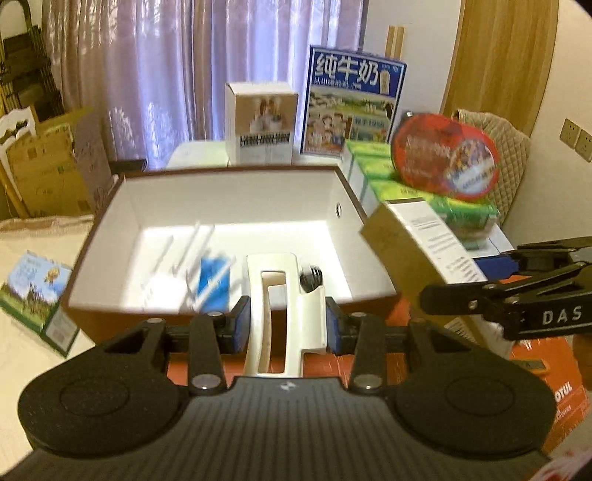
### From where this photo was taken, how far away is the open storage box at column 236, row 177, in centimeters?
Roughly 40.7 centimeters.

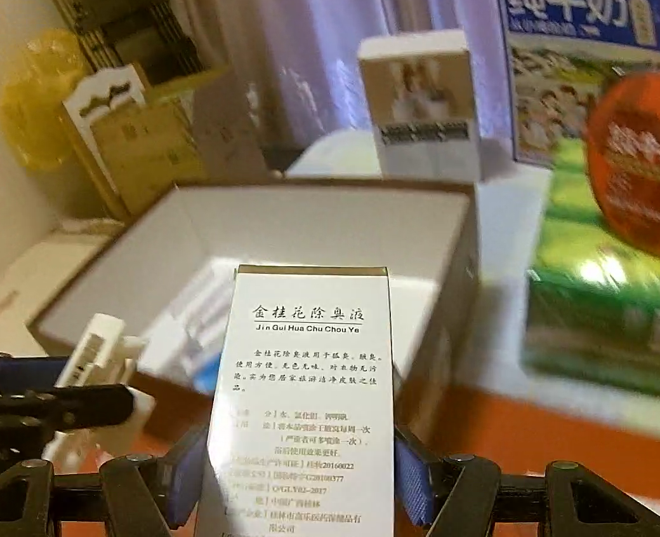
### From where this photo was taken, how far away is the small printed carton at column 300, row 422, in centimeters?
Roughly 12.8 centimeters.

